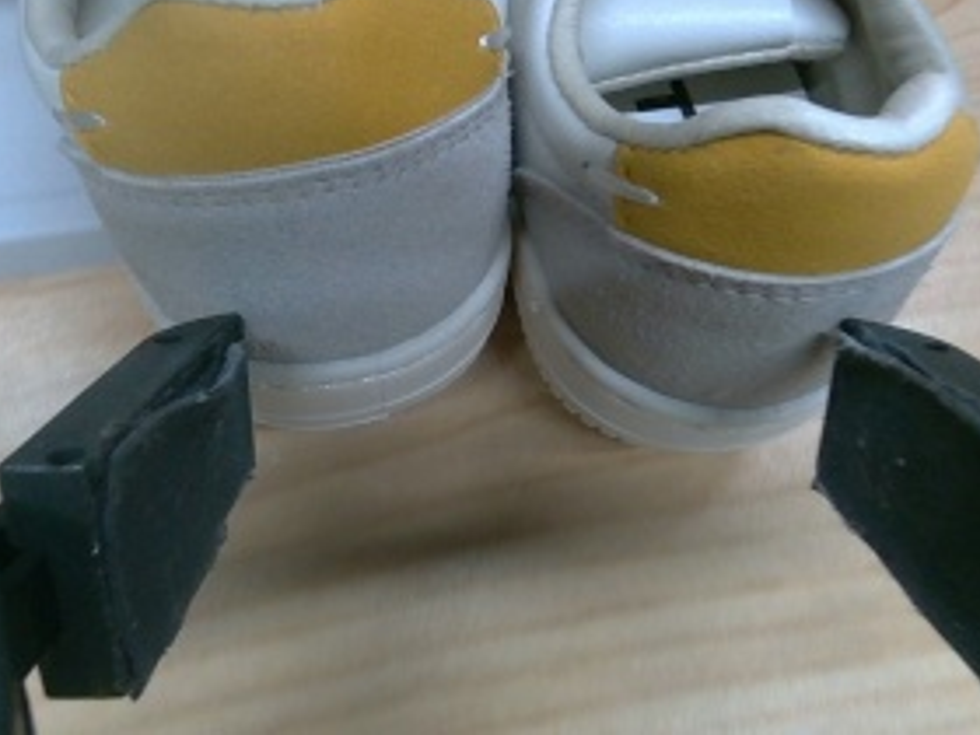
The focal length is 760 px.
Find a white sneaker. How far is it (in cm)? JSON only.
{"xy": [747, 145], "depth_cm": 8.0}
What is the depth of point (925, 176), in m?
0.081
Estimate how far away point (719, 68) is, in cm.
9.4
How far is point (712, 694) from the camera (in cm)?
12.7
